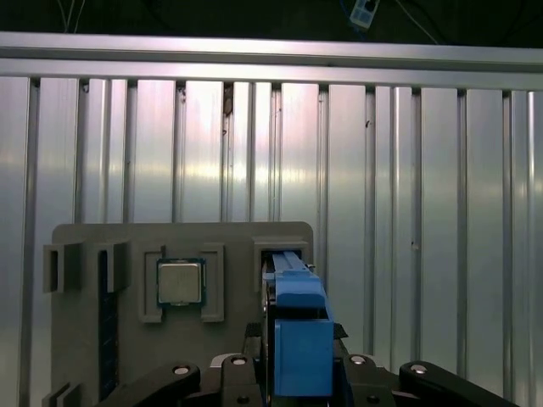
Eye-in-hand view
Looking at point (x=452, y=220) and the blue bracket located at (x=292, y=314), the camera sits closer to the blue bracket located at (x=292, y=314).
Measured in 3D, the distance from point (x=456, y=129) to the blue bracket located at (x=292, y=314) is 0.249 metres.
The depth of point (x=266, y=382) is 0.121 metres.
